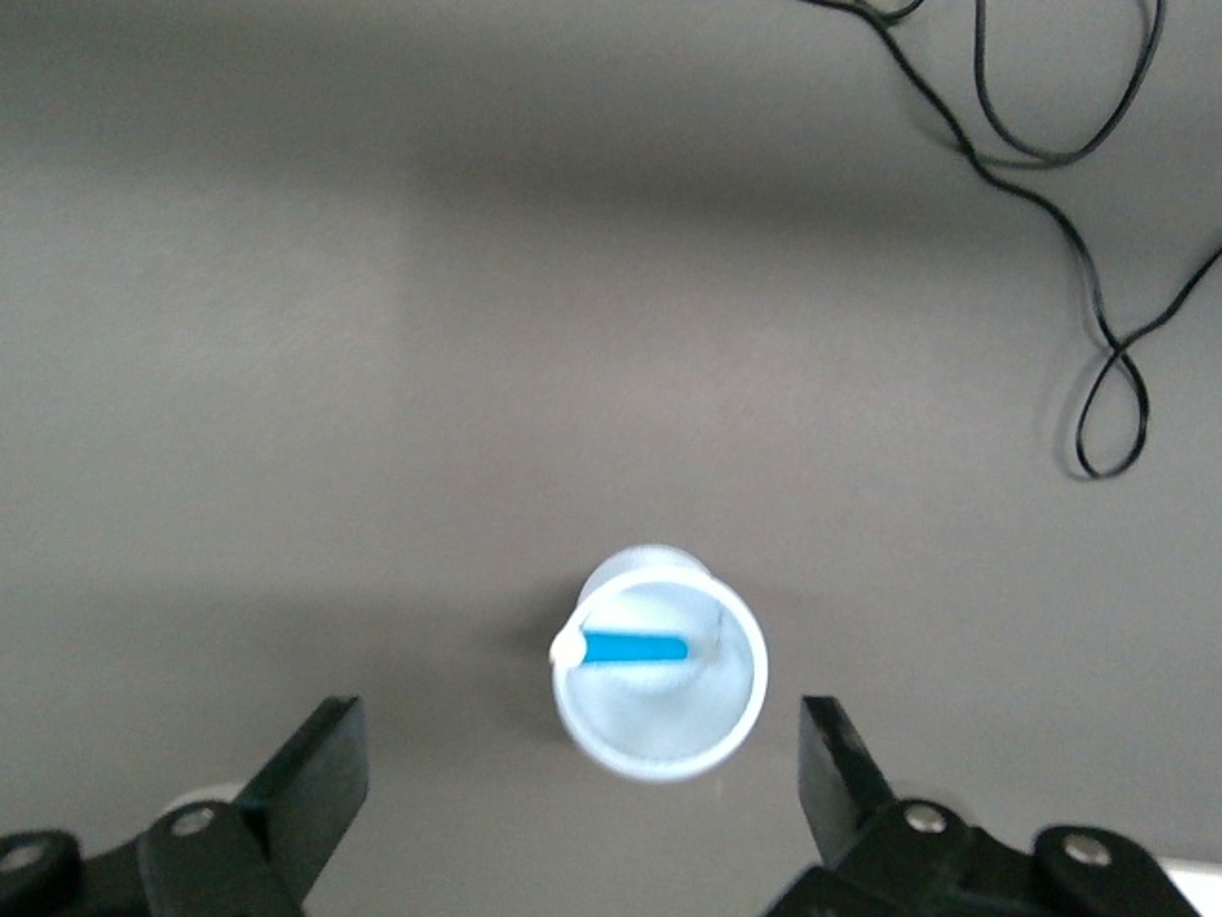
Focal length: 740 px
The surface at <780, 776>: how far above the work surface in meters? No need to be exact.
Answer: 0.00m
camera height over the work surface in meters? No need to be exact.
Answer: 0.40m
